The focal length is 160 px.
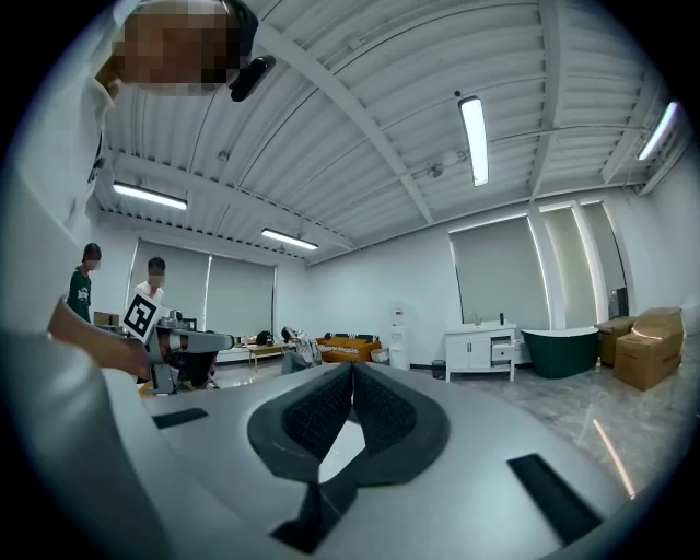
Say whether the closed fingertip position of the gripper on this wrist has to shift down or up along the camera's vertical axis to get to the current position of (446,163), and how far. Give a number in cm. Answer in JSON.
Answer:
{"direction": "up", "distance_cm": 130.9}

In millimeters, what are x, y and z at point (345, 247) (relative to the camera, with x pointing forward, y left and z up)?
(3797, 146, 750)

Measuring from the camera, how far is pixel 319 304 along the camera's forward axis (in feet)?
15.325

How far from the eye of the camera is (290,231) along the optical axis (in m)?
3.411

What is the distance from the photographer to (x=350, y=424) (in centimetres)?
49.3

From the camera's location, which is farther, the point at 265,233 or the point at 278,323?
the point at 278,323

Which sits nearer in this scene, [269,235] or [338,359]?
[269,235]

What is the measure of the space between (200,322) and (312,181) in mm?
3853

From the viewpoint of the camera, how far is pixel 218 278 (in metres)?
3.399

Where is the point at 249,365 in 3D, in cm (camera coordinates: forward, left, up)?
(307.8, 224.5, -190.7)

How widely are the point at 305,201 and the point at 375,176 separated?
117.6 cm

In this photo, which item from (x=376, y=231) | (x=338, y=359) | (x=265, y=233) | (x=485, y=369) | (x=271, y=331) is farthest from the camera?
(x=271, y=331)

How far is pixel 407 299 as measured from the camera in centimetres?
322.1

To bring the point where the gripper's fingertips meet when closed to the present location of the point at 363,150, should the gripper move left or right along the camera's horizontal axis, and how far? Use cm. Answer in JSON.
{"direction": "right", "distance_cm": 14.9}

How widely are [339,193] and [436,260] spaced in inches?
85.36

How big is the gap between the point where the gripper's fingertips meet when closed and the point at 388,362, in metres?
3.237

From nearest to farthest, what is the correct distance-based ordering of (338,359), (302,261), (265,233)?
(265,233) < (338,359) < (302,261)

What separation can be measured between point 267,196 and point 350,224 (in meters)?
1.667

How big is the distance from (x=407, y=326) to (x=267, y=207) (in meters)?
3.351

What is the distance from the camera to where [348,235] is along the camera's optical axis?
12.284 ft

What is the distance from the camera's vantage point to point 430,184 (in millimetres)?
2131

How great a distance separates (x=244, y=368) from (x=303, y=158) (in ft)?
12.987

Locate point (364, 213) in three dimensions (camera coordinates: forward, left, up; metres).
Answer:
(2.910, -0.247, 1.218)

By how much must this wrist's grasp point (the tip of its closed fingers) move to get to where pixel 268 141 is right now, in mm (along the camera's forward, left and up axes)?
(1260, 891, 1554)

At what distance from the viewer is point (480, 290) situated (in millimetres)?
2455

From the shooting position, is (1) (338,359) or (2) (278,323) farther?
(2) (278,323)

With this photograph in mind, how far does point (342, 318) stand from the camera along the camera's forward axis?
411.6 cm
